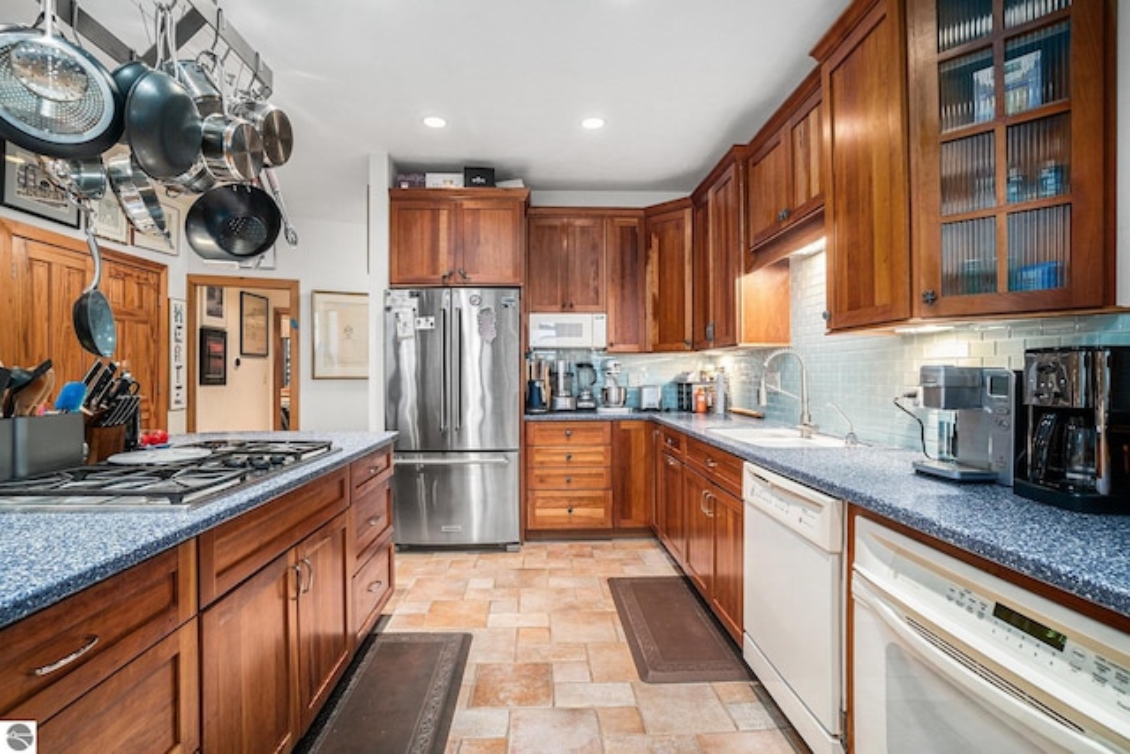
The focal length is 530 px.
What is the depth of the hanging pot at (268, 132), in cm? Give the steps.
Edge pixels: (244, 98), (284, 165)
Physical span ≈ 26.7 cm
Span in pixels = √((284 - 244)² + (165 - 98)²) = 78 px
Depth = focal length × physical span / span in pixels = 530 × 26.7 / 78 = 181.4 cm
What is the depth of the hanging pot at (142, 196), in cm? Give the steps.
Edge pixels: (120, 155), (164, 238)
Physical span ≈ 31.6 cm
Span in pixels = √((164 - 120)² + (238 - 155)²) = 94 px
Depth = focal length × physical span / span in pixels = 530 × 31.6 / 94 = 178.2 cm
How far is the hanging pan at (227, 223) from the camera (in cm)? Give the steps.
Edge pixels: (184, 224), (282, 223)
Physical span ≈ 37.0 cm
Span in pixels = √((282 - 184)² + (224 - 223)²) = 98 px
Depth = focal length × physical span / span in pixels = 530 × 37.0 / 98 = 200.1 cm
